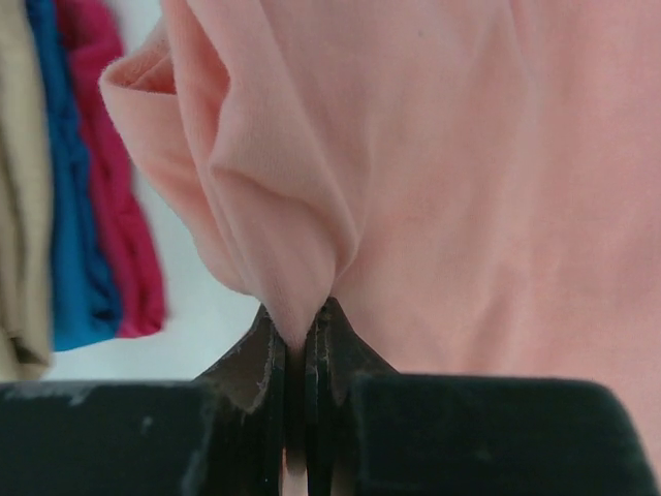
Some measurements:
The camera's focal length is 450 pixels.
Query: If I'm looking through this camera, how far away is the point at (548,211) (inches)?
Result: I'd say 7.3 inches.
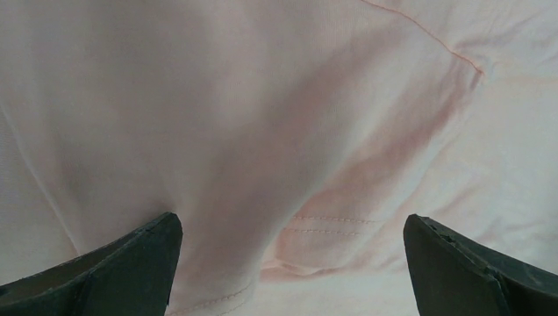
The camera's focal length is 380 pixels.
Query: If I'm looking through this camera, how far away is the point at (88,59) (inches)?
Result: I'd say 5.2 inches.
